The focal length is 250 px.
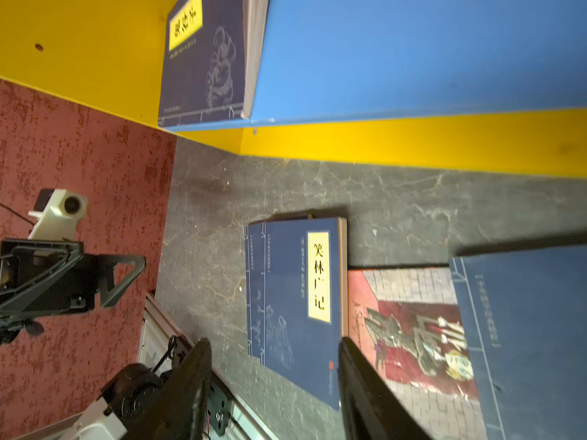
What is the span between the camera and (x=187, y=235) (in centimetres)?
54.1

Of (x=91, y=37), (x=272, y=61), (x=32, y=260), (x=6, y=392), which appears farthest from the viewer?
(x=6, y=392)

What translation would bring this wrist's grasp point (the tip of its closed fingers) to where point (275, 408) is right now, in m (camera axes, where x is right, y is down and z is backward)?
(-0.017, 0.200, -0.258)

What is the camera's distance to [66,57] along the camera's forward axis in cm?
23.2

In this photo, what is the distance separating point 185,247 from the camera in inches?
21.39

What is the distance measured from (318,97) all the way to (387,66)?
0.042 meters

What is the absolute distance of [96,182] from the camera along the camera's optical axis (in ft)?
1.759

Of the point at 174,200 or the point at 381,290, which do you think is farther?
the point at 174,200

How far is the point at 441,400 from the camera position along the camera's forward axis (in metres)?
0.229

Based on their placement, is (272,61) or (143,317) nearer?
(272,61)

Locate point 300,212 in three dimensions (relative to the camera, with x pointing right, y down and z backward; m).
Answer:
(0.008, -0.010, -0.345)

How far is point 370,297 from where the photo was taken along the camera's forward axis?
27.2 cm

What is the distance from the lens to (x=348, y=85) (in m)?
0.148

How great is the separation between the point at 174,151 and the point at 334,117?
63.2 centimetres

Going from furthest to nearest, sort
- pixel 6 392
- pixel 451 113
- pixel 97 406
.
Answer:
pixel 6 392 > pixel 97 406 > pixel 451 113

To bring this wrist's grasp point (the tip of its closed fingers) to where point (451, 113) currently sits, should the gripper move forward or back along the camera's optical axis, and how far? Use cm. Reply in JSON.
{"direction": "forward", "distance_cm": 2.7}

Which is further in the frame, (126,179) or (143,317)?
(143,317)

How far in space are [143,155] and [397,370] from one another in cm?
66.9

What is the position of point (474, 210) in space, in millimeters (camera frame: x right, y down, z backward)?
(154, -8, -228)

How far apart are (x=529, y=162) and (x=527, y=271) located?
0.076 m

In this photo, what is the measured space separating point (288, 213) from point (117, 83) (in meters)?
0.261

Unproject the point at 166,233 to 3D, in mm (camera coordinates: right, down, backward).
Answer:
(-330, 31, -611)

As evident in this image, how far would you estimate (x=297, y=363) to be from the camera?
30.6 centimetres

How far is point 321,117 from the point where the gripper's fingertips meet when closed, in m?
0.131

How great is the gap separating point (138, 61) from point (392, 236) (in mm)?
352

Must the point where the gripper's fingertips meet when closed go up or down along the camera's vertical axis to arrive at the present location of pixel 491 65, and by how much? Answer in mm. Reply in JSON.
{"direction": "up", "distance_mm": 107}

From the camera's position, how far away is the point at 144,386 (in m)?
0.352
